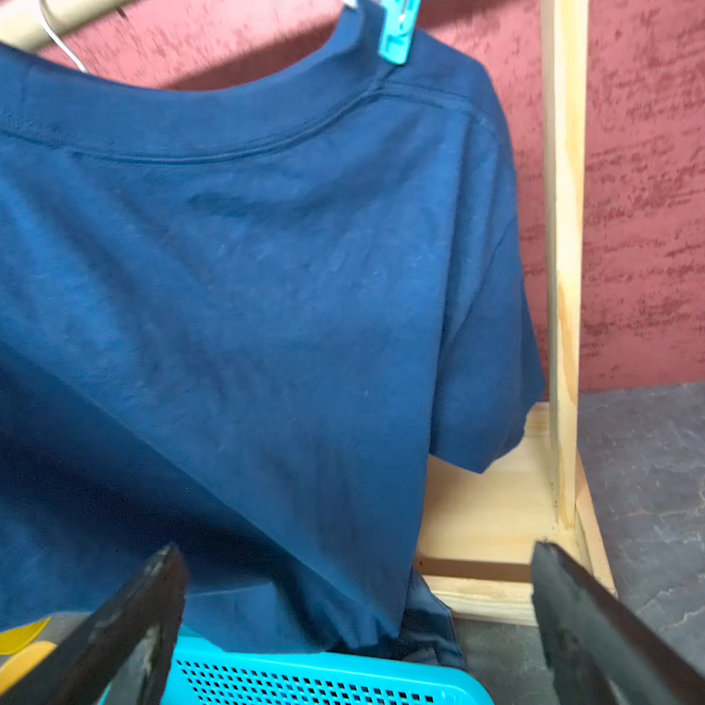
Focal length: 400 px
Prompt: Going by the photo, to move the darker navy t-shirt at [158, 316] to where the teal plastic clothespin at [401, 37] is, would you go right or left?
Response: Right.

Prompt: Which way does the teal plastic clothespin at [401, 37] have to go in the picture to reach the darker navy t-shirt at [158, 316]? Up or down?
Response: Down.

